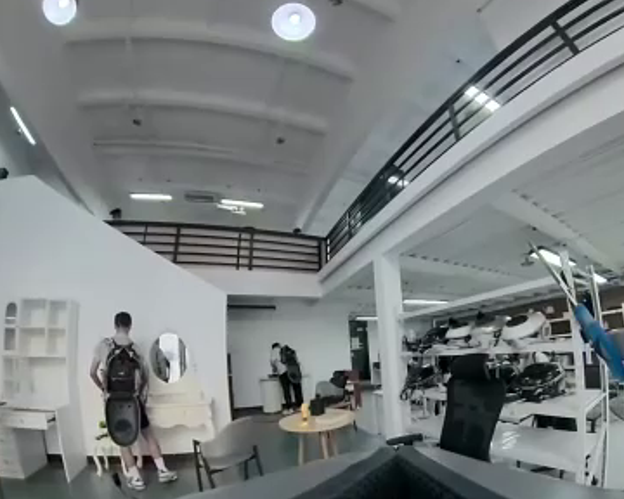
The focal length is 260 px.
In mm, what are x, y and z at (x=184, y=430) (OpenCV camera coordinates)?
(-1644, 1960, 2643)

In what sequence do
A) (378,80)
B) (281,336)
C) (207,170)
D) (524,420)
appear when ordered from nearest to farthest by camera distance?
(524,420) < (378,80) < (281,336) < (207,170)

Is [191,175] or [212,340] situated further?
[191,175]

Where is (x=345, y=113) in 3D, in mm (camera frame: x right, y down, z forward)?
(568, -2873, 5502)

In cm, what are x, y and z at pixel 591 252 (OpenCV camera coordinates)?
(430.3, -27.4, 267.9)

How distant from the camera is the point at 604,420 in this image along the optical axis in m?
0.800

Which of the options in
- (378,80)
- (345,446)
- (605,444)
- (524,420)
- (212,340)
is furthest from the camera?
(378,80)

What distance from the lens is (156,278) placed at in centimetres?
325.5

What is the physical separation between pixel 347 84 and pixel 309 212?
3334 millimetres

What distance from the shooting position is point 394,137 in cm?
580.7

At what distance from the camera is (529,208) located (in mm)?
2104

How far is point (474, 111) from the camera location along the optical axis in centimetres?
219.8

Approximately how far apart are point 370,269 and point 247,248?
2.669 metres

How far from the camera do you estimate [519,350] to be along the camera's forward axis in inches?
48.82

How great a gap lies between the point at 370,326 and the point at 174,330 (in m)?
4.850

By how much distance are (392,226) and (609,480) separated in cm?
350.6

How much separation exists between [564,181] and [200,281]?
13.744 feet

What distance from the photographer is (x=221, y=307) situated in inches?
133.47

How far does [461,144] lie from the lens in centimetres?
186.3

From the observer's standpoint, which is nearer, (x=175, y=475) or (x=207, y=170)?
(x=175, y=475)

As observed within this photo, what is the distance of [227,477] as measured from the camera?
2.105 metres

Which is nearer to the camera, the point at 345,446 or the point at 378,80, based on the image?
the point at 345,446

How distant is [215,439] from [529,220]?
342.1cm
